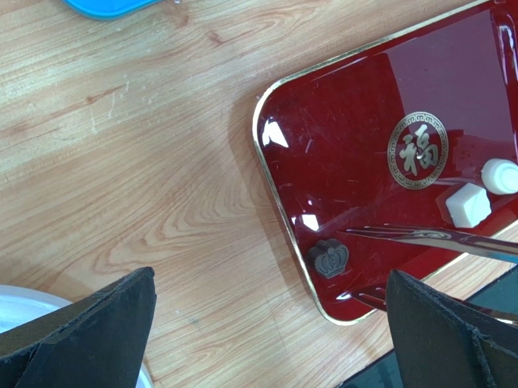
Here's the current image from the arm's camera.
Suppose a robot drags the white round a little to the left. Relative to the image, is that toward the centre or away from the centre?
Toward the centre

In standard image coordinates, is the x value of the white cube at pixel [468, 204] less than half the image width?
No

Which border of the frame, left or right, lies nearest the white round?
Right

